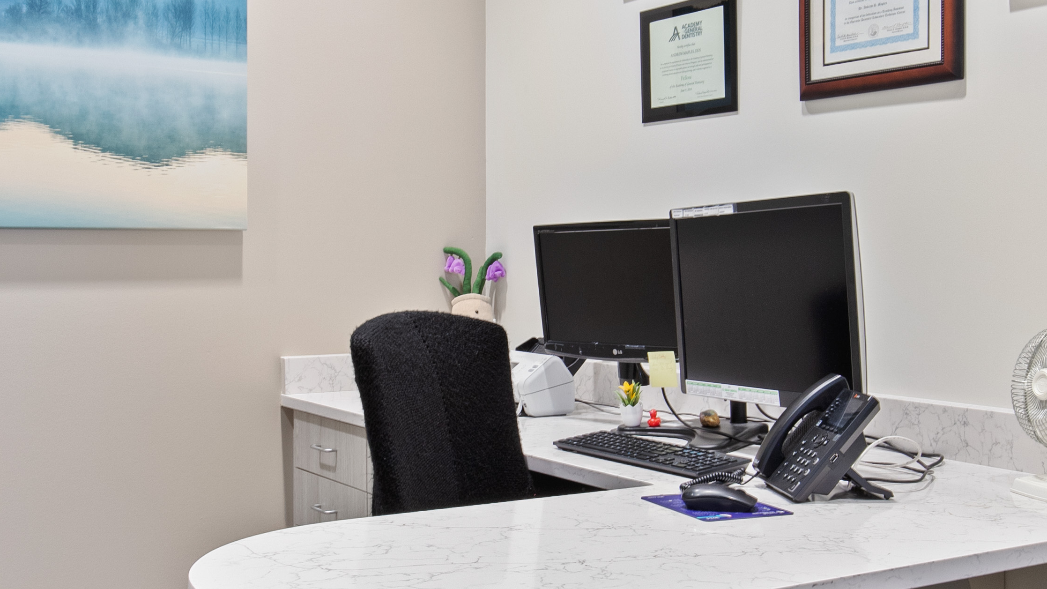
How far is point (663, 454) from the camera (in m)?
2.451
